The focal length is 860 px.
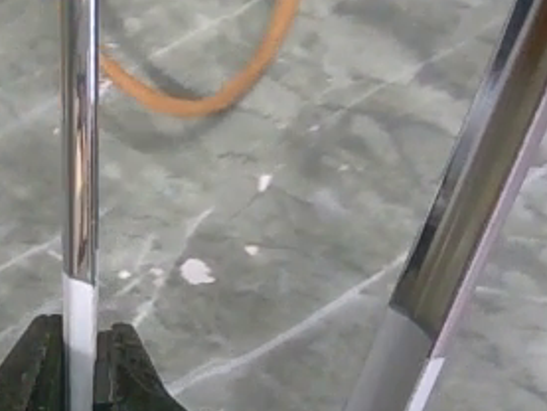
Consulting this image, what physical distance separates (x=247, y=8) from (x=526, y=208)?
90 millimetres

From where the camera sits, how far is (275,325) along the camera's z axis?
22.6 centimetres

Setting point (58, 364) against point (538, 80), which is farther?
point (538, 80)

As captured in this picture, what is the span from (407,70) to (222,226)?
0.207 feet

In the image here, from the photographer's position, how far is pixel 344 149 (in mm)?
229

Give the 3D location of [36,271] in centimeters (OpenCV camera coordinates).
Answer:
(-6.0, 1.7, 21.1)

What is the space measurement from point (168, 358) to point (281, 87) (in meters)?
0.075

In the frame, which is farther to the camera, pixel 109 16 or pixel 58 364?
pixel 109 16

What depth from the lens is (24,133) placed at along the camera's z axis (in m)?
0.210

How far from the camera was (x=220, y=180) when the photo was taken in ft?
0.727

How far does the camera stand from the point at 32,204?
21.0cm

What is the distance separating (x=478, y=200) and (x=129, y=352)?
0.200 feet

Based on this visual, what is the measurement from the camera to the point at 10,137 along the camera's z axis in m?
0.209

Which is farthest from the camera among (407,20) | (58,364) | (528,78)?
(407,20)

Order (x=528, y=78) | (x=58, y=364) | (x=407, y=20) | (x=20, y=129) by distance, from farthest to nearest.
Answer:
(x=407, y=20), (x=20, y=129), (x=528, y=78), (x=58, y=364)

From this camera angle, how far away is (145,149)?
0.712ft

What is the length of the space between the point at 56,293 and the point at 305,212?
67mm

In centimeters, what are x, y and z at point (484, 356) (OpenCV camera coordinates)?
(5.4, 4.0, 23.9)

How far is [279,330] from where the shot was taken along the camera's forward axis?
22.6cm

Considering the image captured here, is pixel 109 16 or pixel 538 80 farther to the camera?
pixel 109 16

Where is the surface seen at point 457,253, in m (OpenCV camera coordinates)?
(0.029, 0.008, 0.145)

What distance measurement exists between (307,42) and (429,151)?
43 millimetres

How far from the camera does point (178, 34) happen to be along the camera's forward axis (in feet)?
0.717
